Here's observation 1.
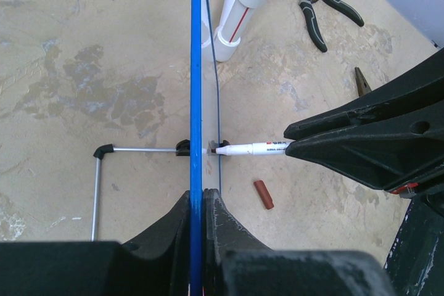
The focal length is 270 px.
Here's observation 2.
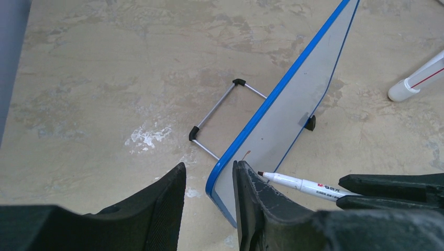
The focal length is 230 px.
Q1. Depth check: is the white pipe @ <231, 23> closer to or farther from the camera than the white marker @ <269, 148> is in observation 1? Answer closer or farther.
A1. Farther.

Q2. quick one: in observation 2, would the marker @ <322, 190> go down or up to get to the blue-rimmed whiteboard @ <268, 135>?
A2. Up.

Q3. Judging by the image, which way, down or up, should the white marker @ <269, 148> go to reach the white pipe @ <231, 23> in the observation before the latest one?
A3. Up.

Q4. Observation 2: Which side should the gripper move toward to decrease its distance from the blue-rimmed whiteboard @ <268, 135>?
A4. Right.

